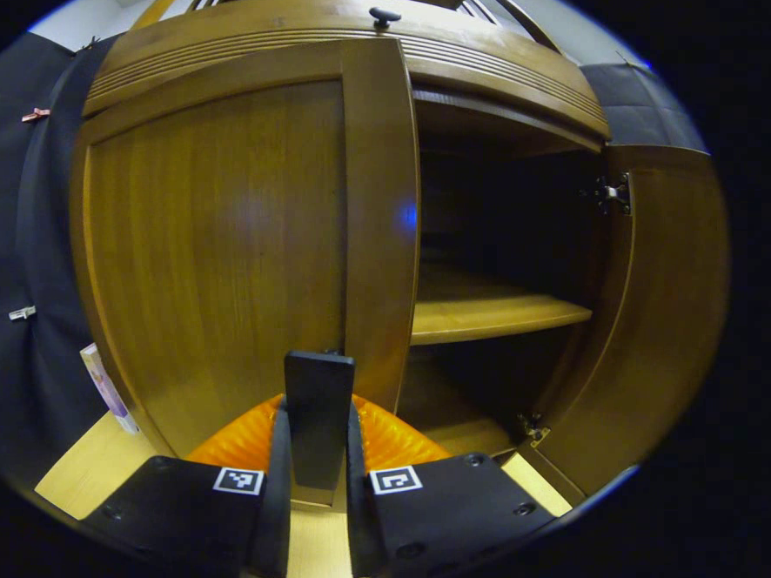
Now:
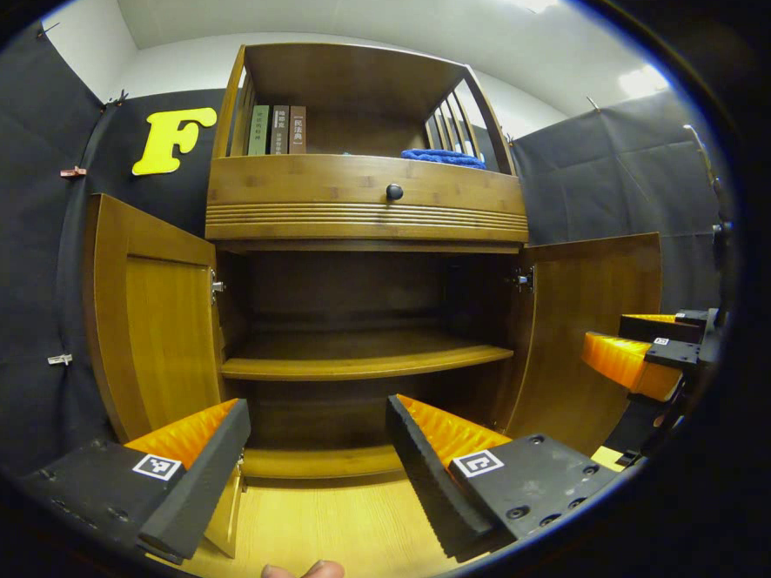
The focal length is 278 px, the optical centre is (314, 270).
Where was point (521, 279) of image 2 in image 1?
[610, 193]
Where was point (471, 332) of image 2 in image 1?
[518, 278]
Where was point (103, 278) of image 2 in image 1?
moved
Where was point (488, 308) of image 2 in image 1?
[549, 241]
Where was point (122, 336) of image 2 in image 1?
moved
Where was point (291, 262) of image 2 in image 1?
hidden
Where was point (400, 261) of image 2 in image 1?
hidden
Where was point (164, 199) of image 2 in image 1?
hidden
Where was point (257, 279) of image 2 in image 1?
hidden
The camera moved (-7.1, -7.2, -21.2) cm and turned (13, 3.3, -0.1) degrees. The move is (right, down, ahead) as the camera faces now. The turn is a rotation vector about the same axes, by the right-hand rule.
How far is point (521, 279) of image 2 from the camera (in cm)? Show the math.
Same point in image 1: (610, 193)
Lens distortion: too large to triangulate
Estimated depth ≈ 38.8 cm
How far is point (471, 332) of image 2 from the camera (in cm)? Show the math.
Same point in image 1: (518, 278)
Lens distortion: too large to triangulate
Estimated depth ≈ 57.8 cm
